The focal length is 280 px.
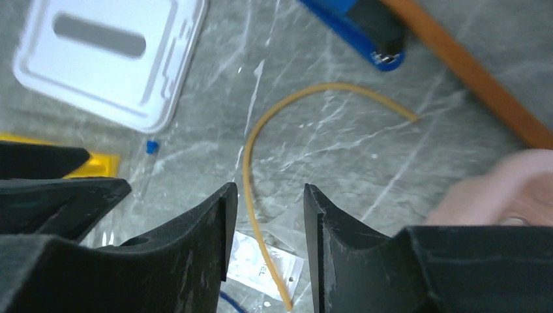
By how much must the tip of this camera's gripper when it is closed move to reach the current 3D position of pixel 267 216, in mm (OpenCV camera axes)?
(-12, 59, 207)

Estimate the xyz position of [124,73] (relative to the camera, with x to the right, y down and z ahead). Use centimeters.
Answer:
(-22.0, -11.5, 39.3)

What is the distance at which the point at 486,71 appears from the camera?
284 mm

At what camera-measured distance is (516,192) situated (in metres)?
0.172

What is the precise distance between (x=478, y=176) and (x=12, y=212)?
388 mm

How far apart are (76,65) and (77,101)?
5.3 centimetres

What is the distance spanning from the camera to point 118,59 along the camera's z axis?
1.299 ft

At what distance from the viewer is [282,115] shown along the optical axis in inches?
13.98

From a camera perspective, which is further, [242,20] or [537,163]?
[242,20]

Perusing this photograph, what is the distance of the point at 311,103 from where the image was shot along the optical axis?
13.66 inches

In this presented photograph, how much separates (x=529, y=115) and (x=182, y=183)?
400 millimetres

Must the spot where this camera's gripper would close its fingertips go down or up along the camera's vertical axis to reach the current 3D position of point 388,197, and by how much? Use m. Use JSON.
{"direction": "down", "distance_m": 0.030}

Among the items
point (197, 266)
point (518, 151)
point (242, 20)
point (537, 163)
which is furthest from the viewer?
point (242, 20)

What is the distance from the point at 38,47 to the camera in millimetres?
433

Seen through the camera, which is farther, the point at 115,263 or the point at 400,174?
the point at 400,174

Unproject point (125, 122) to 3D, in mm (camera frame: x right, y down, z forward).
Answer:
(-218, -46, 393)

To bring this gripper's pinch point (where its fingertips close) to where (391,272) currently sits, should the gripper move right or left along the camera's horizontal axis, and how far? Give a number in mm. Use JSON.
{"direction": "right", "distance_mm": 23}

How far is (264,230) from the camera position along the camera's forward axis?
0.357 metres

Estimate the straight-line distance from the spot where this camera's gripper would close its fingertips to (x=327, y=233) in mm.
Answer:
70

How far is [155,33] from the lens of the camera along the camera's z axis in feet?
1.256

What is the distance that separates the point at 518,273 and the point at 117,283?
0.059 metres

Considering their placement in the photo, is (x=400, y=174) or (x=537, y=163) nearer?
(x=537, y=163)

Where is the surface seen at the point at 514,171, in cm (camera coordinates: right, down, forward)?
(14.3, 1.0, 17.2)

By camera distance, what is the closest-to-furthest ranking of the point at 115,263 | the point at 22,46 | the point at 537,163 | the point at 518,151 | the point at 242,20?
the point at 115,263 < the point at 537,163 < the point at 518,151 < the point at 242,20 < the point at 22,46

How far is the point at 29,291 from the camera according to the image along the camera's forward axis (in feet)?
0.105

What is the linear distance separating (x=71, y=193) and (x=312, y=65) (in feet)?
0.908

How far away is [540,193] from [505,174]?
4.8 centimetres
